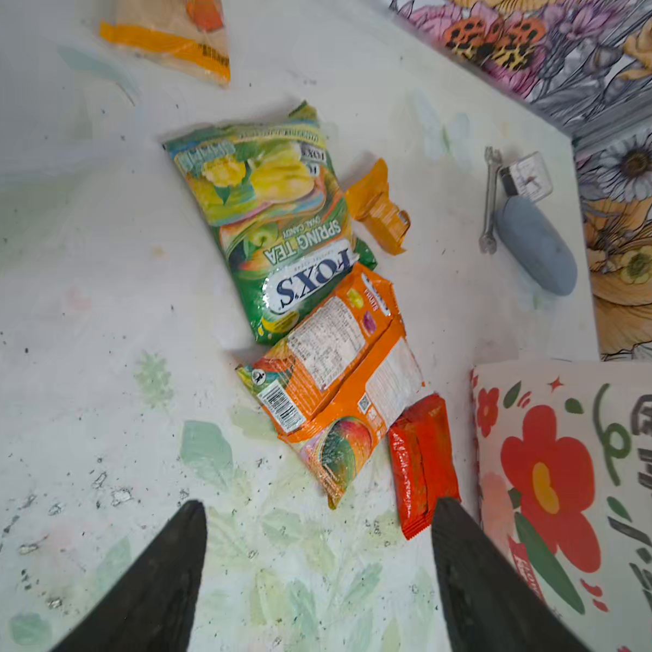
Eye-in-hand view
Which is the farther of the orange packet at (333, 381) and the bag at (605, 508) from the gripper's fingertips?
The bag
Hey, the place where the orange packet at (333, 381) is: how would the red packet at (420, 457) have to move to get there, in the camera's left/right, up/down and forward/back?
Left by 8.1 centimetres / up by 7.4 centimetres / back by 5.1 centimetres
